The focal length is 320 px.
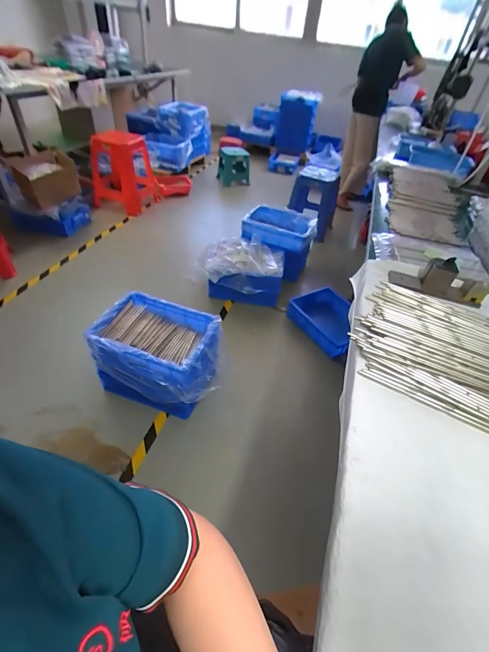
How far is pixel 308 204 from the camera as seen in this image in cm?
233.5

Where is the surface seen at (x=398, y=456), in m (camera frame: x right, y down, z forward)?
(0.216, 0.184, 0.437)

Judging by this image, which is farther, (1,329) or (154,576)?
(1,329)

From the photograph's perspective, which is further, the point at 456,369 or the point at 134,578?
the point at 456,369

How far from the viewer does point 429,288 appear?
0.75m

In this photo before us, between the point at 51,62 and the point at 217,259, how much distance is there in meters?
1.39

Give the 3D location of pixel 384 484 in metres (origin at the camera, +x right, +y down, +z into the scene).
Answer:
(0.183, 0.208, 0.407)

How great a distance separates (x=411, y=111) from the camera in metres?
1.96

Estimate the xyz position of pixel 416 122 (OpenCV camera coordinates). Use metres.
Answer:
(1.039, -1.223, 1.998)

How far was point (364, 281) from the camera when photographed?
0.77 m

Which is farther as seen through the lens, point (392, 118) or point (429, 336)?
point (392, 118)

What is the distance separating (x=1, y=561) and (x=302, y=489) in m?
1.16

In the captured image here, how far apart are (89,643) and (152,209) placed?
2.42m

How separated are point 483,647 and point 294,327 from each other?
4.867 feet

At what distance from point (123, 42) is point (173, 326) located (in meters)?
1.93

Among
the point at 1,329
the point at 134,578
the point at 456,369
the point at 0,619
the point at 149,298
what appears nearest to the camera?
the point at 0,619

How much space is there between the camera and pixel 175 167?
2.56 meters

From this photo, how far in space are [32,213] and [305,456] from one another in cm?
185.3

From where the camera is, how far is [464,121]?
194.3 centimetres

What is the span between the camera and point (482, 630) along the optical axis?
0.30 m

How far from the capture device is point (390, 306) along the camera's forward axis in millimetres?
669

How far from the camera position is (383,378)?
54.5 cm

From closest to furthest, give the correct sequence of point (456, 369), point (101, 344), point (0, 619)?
point (0, 619), point (456, 369), point (101, 344)
